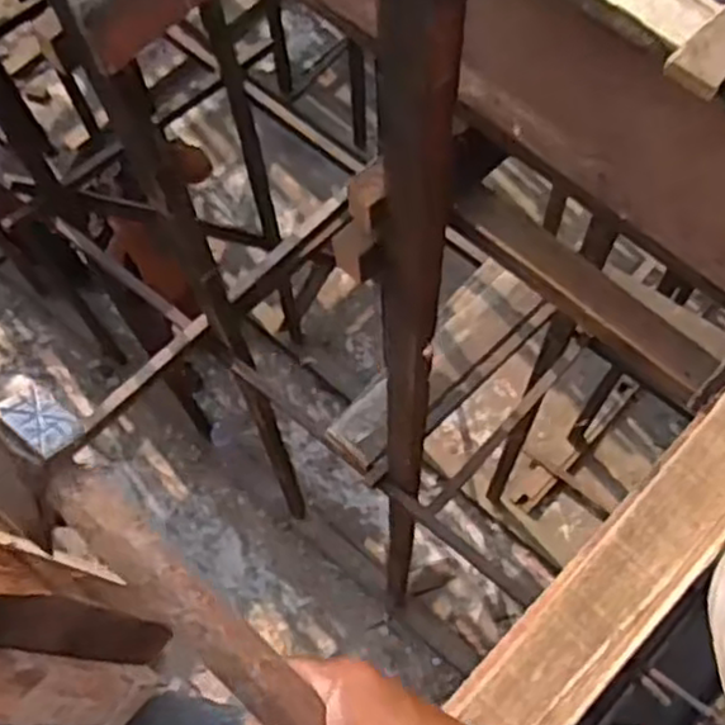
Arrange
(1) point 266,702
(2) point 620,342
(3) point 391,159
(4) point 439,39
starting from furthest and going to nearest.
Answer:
(2) point 620,342 → (3) point 391,159 → (4) point 439,39 → (1) point 266,702

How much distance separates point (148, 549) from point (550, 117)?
3.003ft

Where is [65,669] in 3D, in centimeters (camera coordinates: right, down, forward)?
(-14.6, 15.3, 42.5)

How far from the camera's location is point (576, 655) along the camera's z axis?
2.000 ft

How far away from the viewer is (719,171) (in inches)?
42.27

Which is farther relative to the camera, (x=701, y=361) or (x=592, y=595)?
(x=701, y=361)

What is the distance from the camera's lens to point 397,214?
1125mm

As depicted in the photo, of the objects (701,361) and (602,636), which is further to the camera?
(701,361)

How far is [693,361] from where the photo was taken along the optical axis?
1.145m

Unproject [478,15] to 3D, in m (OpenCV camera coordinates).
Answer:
(0.148, -0.427, 1.110)

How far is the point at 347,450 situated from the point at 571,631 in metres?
1.588

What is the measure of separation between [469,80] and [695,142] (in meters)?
0.307

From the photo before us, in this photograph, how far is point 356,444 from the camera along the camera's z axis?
220.2cm

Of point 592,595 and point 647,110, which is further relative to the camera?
point 647,110

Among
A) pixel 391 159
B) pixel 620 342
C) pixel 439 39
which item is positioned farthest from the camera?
pixel 620 342

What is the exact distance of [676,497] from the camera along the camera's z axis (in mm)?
650

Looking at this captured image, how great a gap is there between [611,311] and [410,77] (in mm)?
459

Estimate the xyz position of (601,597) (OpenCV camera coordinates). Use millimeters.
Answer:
(182, 179, 625)

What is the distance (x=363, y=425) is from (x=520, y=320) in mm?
567

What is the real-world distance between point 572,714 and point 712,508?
19.6 cm

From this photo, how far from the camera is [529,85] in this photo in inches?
43.66

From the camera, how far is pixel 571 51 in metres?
1.048

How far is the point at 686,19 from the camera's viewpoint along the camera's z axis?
85.7 centimetres
